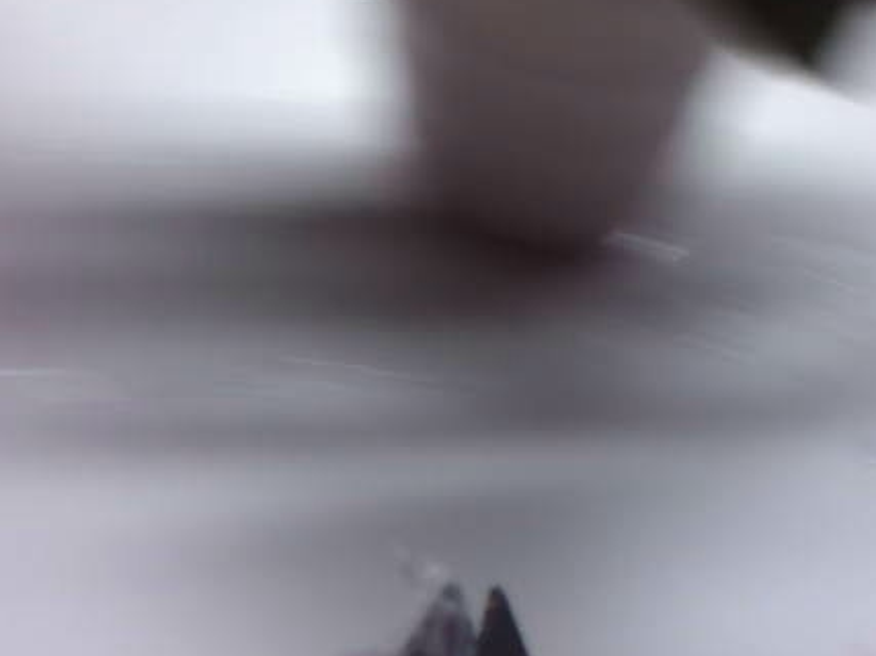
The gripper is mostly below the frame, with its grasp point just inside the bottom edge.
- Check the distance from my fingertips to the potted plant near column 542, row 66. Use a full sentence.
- The fingertips are 8.1 in from the potted plant near column 542, row 66.
